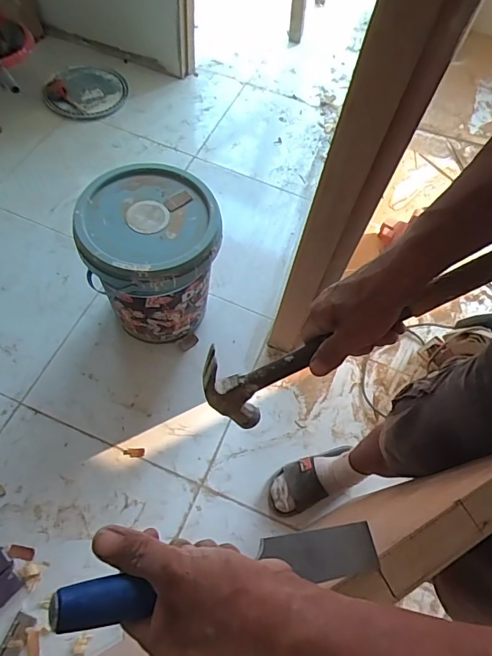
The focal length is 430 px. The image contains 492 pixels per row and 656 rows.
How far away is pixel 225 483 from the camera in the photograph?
1060 millimetres

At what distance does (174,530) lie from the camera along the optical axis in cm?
100.9

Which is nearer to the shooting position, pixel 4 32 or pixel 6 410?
pixel 6 410

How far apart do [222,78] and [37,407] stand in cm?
151.7

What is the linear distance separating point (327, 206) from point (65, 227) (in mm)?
1018

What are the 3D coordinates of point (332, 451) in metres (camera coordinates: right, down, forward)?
(0.219, 0.312, 1.093)

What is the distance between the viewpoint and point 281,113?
1741 mm

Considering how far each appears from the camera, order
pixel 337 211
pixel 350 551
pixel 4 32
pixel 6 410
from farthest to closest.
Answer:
pixel 4 32, pixel 6 410, pixel 337 211, pixel 350 551

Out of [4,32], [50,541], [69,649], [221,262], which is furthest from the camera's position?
[4,32]

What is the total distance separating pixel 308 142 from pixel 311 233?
1.012 meters

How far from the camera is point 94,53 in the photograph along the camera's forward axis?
1942 millimetres

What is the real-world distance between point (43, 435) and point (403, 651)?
1.059 m

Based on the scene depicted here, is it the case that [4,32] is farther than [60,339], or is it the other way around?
[4,32]

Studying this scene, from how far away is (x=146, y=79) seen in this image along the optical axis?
1.911 m

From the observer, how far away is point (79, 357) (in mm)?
1181

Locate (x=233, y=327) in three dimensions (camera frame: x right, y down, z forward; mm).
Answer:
(-36, -1, 1260)

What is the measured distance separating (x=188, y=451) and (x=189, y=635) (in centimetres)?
86.1

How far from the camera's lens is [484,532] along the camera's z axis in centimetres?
38.7

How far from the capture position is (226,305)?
130.3 cm

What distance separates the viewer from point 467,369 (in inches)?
20.77

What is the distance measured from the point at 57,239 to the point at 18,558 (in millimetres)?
915

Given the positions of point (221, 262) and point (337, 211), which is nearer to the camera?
point (337, 211)

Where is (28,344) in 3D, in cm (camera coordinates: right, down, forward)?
(-60.4, 4.7, 120.4)
